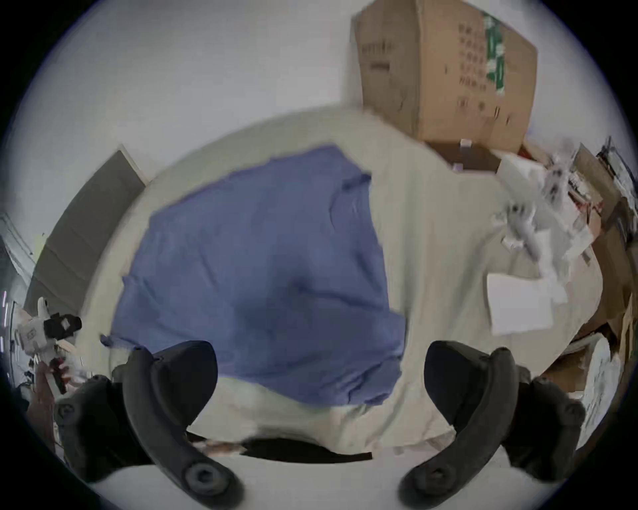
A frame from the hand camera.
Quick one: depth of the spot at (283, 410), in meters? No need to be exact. Approx. 0.16m
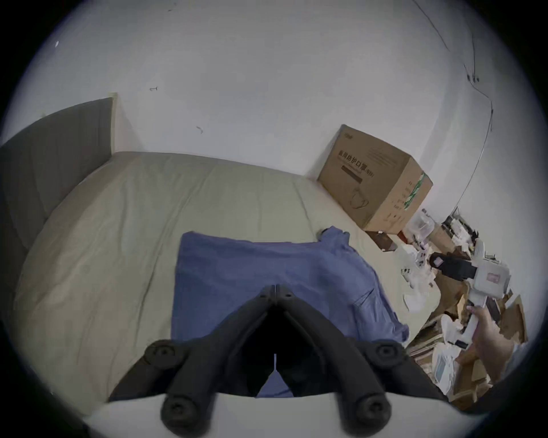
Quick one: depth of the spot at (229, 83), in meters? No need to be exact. Approx. 0.67m
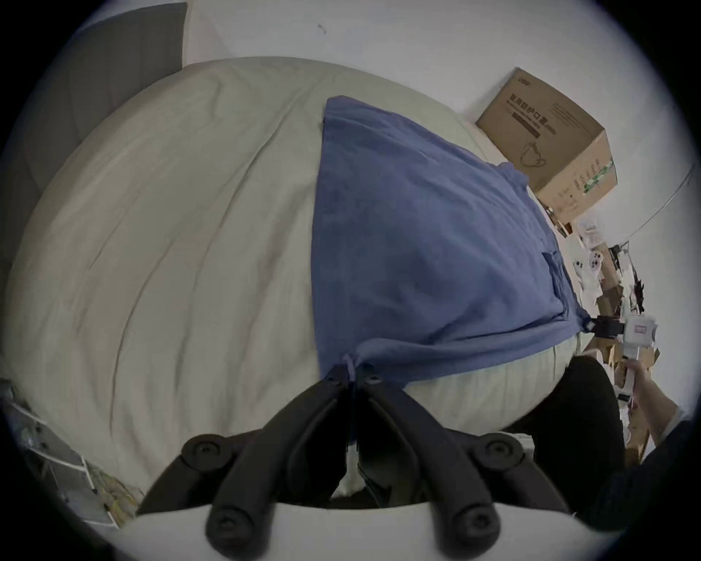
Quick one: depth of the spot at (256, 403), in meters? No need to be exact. Approx. 0.10m
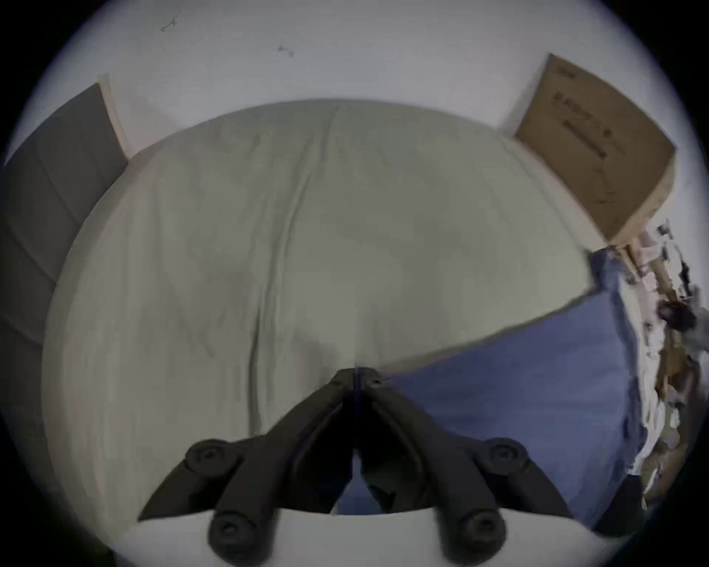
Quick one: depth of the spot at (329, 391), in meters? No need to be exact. Approx. 0.09m
